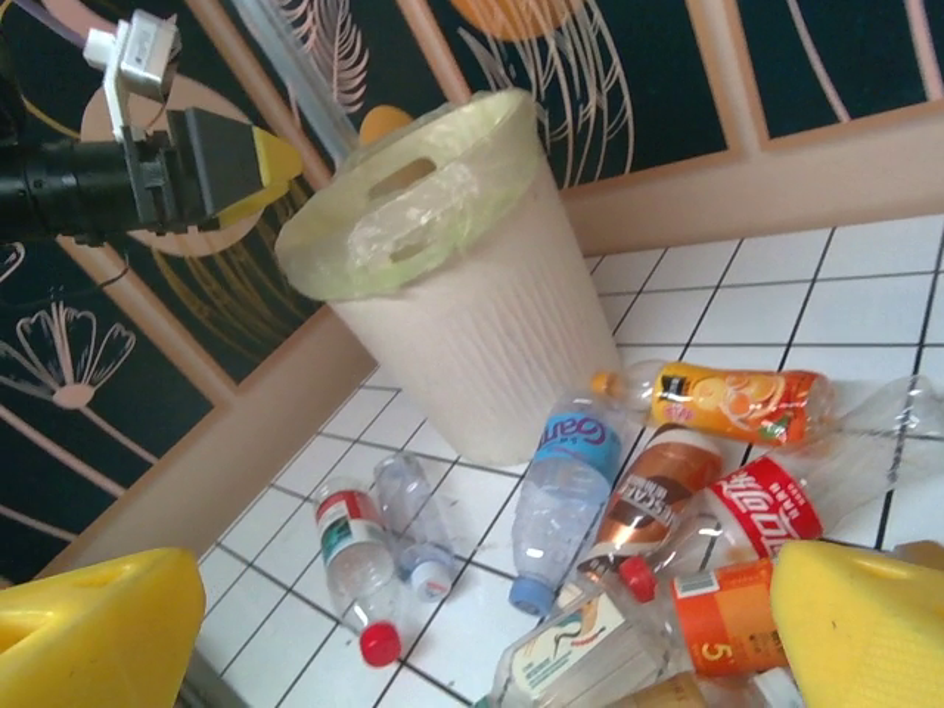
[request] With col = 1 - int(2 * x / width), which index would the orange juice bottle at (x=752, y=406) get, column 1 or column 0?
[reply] Column 0.
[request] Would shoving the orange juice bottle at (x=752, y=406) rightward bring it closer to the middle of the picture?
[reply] No.
